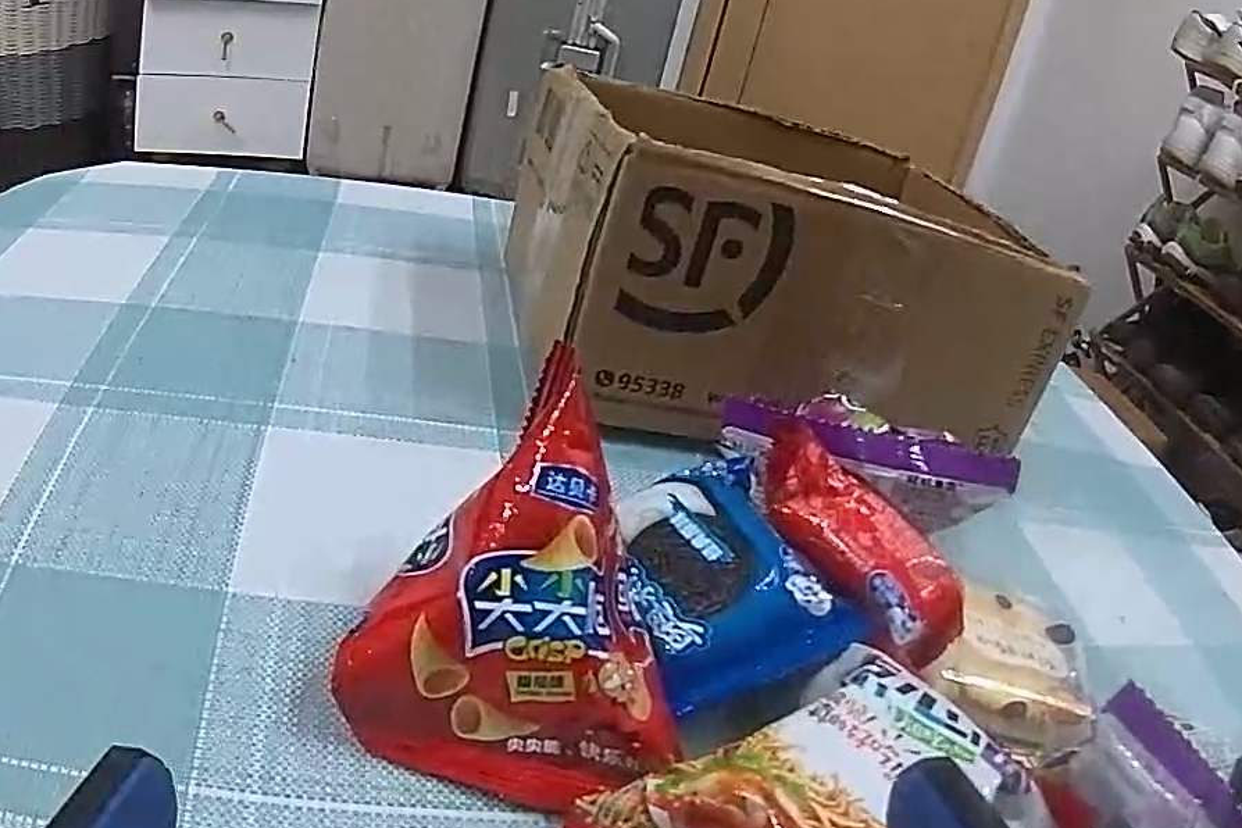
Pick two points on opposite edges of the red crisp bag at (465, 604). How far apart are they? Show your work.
True size ≈ 7.1 cm
Edge pixels: (348, 635), (618, 564)
Size in pixels = sqrt((618 - 348)^2 + (635 - 564)^2) = 279 px
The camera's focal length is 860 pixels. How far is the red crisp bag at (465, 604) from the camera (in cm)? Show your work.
Distance = focal length * true size / size in pixels = 860 * 7.1 / 279 = 21.9 cm
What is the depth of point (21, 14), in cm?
150.6
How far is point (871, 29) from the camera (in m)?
2.322
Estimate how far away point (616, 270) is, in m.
0.325
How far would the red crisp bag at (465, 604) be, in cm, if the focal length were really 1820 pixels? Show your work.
Distance = focal length * true size / size in pixels = 1820 * 7.1 / 279 = 46.3 cm
